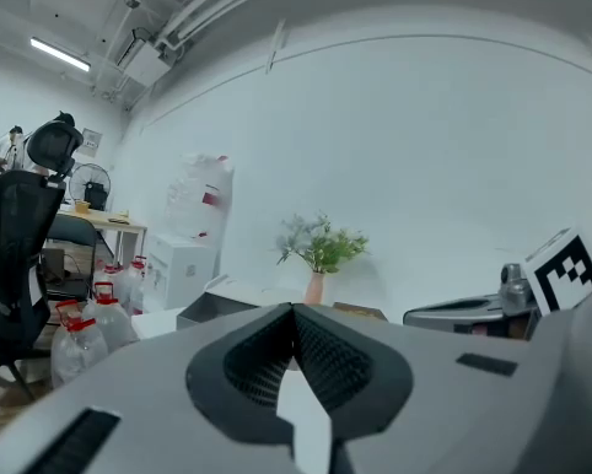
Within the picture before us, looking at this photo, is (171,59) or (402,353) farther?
(171,59)

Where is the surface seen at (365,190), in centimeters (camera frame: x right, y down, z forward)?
(27.8, -17.9, 70.0)

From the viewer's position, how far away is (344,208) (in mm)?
737

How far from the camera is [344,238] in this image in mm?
566

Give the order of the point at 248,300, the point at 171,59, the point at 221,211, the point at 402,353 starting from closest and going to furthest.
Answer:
the point at 402,353 → the point at 248,300 → the point at 221,211 → the point at 171,59

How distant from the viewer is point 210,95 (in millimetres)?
1277

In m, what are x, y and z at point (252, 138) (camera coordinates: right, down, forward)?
(-0.261, -0.585, 0.989)

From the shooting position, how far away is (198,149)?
1.253 m

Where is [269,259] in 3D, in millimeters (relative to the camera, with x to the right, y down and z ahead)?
(-126, 111, 891)

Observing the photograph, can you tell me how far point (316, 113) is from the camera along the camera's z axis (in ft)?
2.639

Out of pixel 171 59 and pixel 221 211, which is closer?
pixel 221 211

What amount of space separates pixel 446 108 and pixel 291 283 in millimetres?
1015

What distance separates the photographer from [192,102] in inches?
56.24

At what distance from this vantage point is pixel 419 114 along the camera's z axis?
589 mm

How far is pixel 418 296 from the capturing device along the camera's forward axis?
0.606m

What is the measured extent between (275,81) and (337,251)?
3.676ft

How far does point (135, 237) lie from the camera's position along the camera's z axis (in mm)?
1704

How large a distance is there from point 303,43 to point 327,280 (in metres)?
1.485

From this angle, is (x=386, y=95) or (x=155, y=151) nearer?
(x=386, y=95)

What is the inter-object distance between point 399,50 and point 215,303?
1344mm

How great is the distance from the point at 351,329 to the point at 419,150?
78.8cm

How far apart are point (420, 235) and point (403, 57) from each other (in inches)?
34.81

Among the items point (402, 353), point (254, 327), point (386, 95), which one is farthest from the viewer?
point (386, 95)
